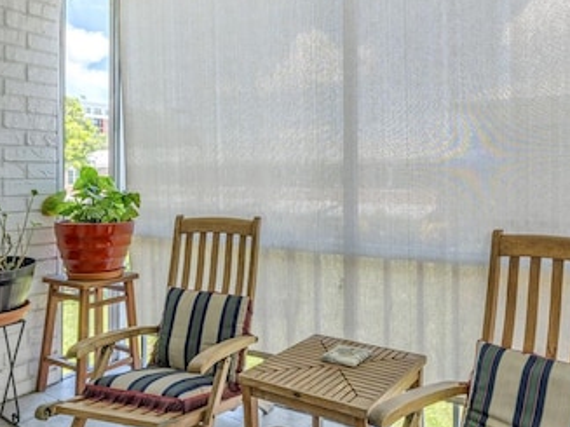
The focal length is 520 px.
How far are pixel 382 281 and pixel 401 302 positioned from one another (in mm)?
127

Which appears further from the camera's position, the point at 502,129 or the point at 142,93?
the point at 142,93

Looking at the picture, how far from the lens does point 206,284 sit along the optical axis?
114 inches

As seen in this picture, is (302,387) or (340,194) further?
(340,194)

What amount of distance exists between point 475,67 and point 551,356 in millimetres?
1130

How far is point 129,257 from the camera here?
3.35 m

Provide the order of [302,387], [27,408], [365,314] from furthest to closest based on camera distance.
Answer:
[27,408] > [365,314] > [302,387]

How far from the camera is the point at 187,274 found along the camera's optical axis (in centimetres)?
273

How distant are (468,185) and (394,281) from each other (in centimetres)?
54

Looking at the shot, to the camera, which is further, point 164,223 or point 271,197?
point 164,223

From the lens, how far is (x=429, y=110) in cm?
213

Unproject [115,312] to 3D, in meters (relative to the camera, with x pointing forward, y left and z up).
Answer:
(3.41, 1.07, -0.63)

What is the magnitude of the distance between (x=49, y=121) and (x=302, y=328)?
195 centimetres

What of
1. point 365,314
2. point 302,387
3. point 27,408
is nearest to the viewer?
point 302,387

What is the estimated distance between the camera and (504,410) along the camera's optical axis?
5.24 feet

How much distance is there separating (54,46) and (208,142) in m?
1.15

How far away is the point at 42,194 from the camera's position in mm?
3157

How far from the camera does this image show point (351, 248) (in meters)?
2.41

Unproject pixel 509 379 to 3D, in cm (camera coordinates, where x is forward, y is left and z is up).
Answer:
(162, -73, -54)

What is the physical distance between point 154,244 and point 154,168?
1.54 feet

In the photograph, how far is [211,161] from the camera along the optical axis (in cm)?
289

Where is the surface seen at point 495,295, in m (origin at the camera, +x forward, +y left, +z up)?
(1.79, -0.75, -0.29)

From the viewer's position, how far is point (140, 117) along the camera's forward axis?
10.5 ft
